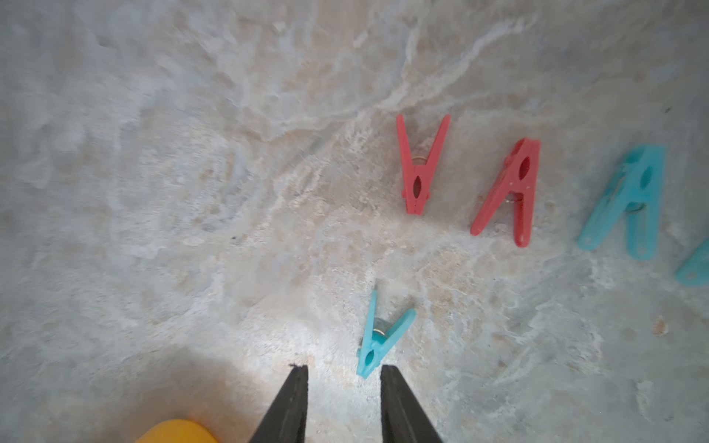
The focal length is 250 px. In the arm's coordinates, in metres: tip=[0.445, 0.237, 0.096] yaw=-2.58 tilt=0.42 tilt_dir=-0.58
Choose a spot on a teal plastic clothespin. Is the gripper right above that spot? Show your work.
Teal plastic clothespin: at (377, 342)
Spot straight below the gripper: (366, 302)
Offset right in the image ≈ 0.008 m
Offset up in the image ≈ -0.023 m
Image right, in the arm's axes = (cos(yaw), sin(yaw)) = (cos(-2.58), sin(-2.58)) = (-0.846, -0.533)
Image up, in the arm's axes = (-sin(yaw), cos(yaw)) = (0.533, -0.846)
Move = offset right * image right + offset up * image up = 0.008 * (-0.846, -0.533) + (-0.023) * (0.533, -0.846) = (-0.019, 0.015) m
Goal = tip + move = (0.445, 0.237) + (-0.019, 0.015) = (0.426, 0.252) m
Distance to move = sqrt((-0.019)^2 + 0.015^2) = 0.024 m
Lined up (within 0.02 m)? 0.024 >= 0.02, so no
